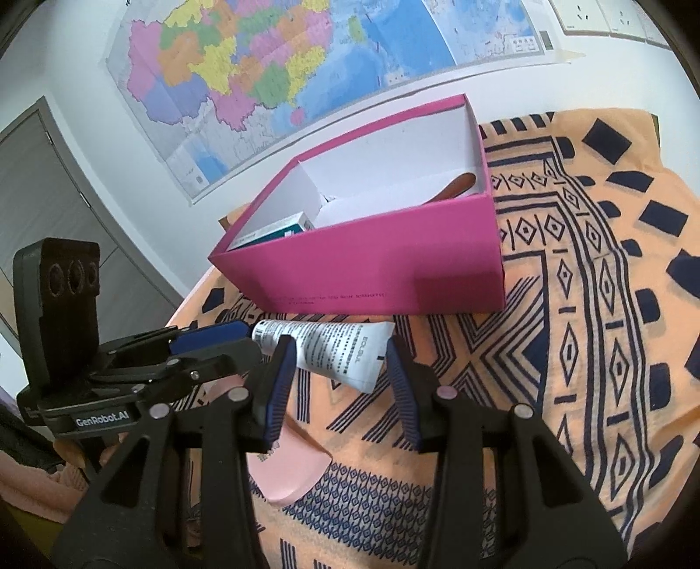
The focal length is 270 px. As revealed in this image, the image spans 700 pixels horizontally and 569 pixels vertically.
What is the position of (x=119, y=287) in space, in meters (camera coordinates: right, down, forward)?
(-1.136, 0.065, 1.045)

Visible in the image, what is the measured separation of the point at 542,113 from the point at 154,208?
46.69 inches

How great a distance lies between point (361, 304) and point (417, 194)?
19.1 cm

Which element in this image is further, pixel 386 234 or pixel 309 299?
pixel 309 299

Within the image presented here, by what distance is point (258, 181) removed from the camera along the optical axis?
0.560m

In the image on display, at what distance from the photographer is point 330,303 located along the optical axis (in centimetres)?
26.1

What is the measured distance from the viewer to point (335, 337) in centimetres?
13.5

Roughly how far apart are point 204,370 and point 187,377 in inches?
0.40

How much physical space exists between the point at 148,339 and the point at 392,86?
0.413 m

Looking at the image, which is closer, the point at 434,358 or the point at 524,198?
the point at 434,358

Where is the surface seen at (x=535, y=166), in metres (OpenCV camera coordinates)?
(0.261, -0.144, 0.266)

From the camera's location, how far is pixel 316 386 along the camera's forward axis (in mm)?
219

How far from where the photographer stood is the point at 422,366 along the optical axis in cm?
9.2

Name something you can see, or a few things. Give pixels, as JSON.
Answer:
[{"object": "cloth", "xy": [591, 350]}]

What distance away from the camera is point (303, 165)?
428 mm

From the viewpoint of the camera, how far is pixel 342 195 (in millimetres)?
451

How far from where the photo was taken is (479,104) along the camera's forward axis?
0.911 ft

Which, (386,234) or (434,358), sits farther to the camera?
(434,358)
